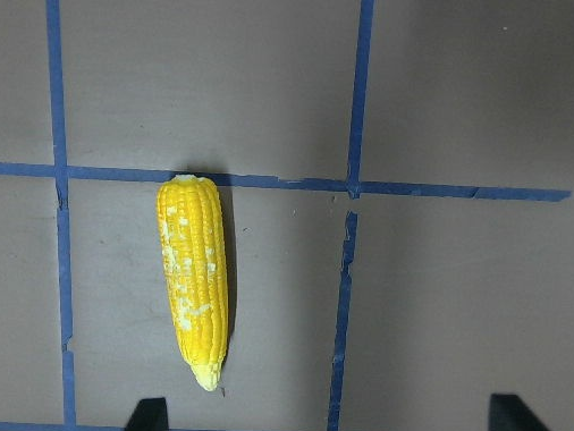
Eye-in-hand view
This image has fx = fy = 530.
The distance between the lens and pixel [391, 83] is 42 cm.
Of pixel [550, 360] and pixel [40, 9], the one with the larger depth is pixel [550, 360].
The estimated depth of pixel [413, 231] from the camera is 45 cm.
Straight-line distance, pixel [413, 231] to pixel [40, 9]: 35 cm.
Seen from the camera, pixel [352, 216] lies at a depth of 45 cm.
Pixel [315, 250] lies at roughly 45 cm from the camera.
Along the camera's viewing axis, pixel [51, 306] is 46 cm out.
